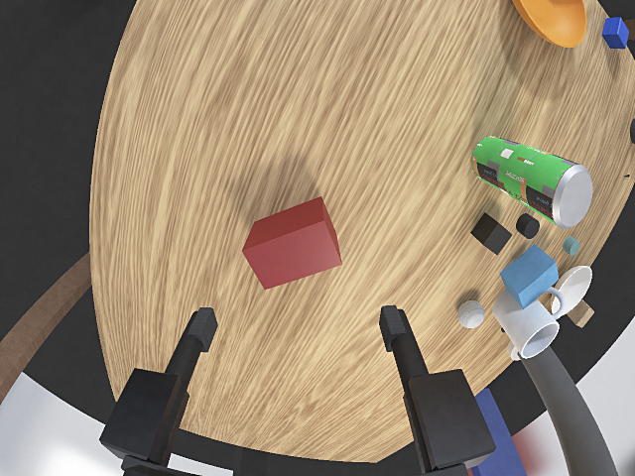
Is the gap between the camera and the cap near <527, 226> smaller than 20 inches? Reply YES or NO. YES
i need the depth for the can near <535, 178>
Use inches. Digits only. 7
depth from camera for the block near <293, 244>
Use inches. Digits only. 9
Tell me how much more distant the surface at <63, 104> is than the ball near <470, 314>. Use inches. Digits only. 22
